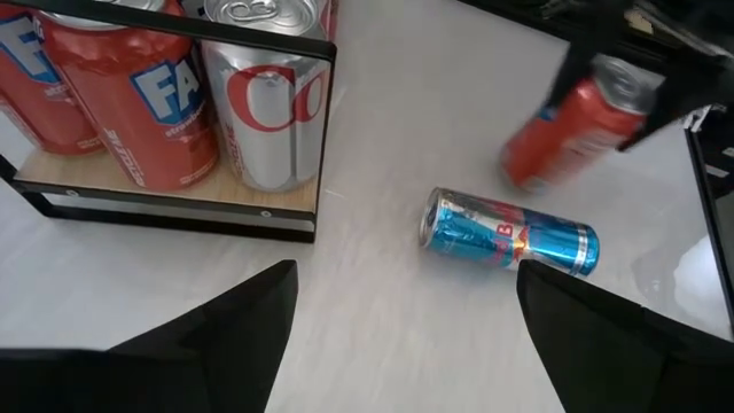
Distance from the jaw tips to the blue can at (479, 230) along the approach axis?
About 16 centimetres.

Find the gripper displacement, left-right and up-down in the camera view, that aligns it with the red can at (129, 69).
Left by 12 centimetres, up by 6 centimetres.

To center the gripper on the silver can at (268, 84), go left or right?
Left.

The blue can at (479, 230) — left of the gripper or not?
No.

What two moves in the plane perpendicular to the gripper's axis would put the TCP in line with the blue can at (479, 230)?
Right by 7 centimetres, down by 5 centimetres.

